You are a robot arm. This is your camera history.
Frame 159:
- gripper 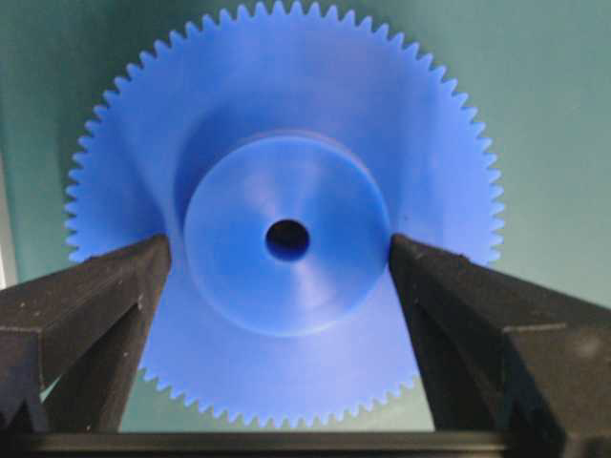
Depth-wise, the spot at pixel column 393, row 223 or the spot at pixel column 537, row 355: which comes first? The spot at pixel column 537, row 355 is in front.
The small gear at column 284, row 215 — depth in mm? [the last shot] Depth: 154 mm.
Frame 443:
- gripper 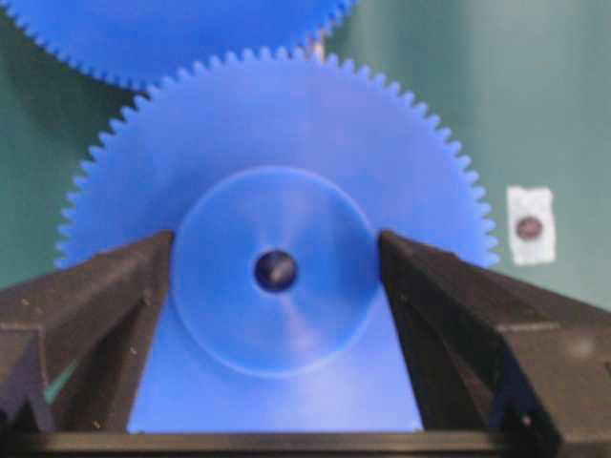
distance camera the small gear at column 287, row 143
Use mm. About 160 mm from the camera.
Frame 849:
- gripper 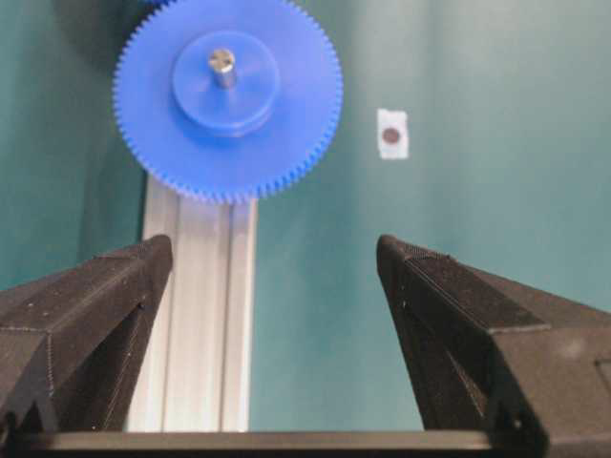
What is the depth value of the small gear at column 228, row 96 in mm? Approximately 305 mm.
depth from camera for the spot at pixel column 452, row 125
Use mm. Approximately 364 mm.
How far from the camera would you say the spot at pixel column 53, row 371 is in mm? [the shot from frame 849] The depth is 98 mm.
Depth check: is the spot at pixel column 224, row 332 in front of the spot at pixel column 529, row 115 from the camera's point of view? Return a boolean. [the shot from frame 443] true
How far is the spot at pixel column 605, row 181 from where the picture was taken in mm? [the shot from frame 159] Depth: 177 mm.
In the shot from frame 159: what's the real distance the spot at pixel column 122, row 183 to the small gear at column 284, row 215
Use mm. About 43 mm.
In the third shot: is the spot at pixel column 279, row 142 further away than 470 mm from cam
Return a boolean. false
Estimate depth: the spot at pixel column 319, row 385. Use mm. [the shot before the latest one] Approximately 161 mm.
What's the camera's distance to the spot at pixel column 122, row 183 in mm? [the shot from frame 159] The camera is 158 mm from the spot at pixel column 122, row 183.
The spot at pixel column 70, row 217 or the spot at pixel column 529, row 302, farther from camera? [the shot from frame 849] That's the spot at pixel column 70, row 217.
